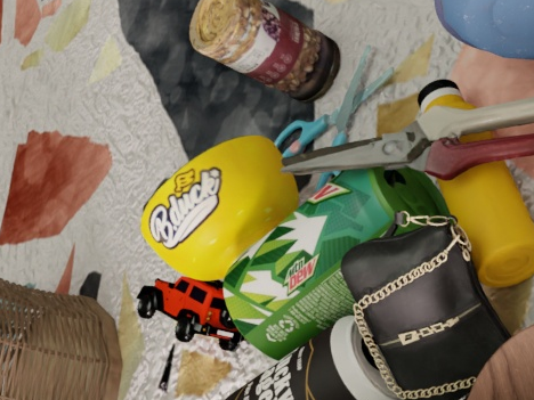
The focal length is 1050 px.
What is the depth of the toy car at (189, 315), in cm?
80.8
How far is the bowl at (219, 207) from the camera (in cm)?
75.9
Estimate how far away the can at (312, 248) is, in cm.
68.3
